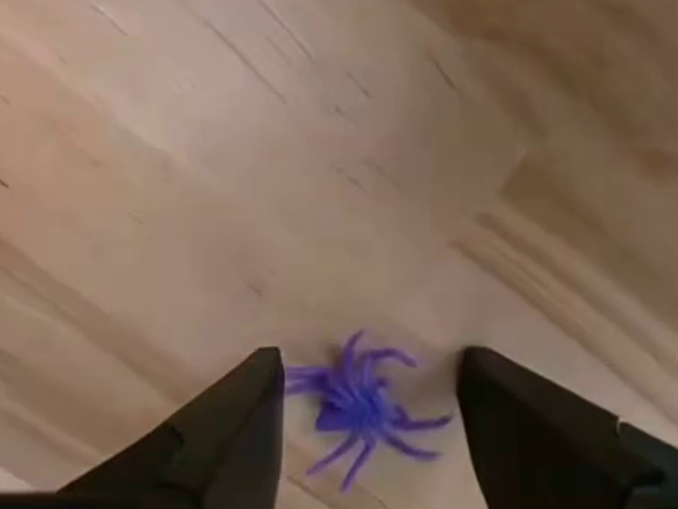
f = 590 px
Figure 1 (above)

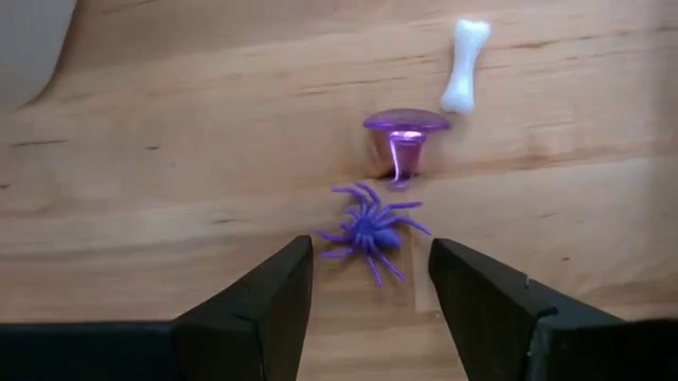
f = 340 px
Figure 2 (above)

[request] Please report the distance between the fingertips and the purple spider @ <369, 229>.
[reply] about 0.7 cm
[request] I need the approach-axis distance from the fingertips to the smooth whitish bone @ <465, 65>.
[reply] about 0.5 cm
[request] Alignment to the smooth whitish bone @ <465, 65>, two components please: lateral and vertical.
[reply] right by 2.3 cm / up by 5.5 cm
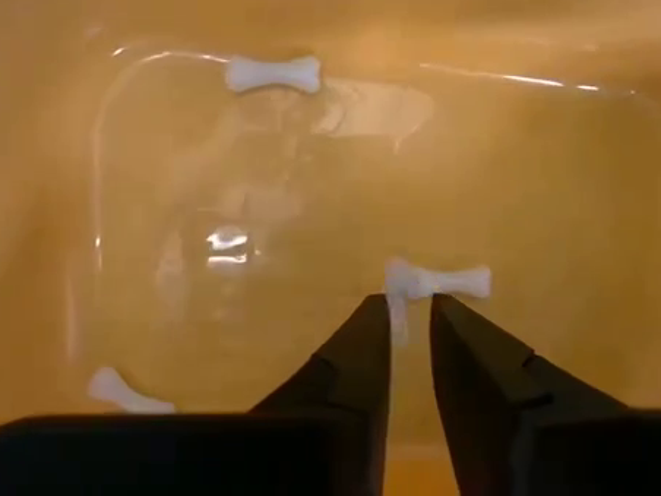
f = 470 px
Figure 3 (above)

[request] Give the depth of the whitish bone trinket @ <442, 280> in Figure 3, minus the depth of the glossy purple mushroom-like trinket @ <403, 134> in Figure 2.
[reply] 4.4 cm
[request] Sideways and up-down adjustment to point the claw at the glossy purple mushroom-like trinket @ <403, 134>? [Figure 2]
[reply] right by 0.6 cm / up by 3.6 cm
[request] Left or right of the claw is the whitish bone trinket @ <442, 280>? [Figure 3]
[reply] right
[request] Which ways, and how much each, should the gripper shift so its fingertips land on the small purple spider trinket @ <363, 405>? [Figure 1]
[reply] left by 0.4 cm / down by 0.5 cm / back by 0.5 cm
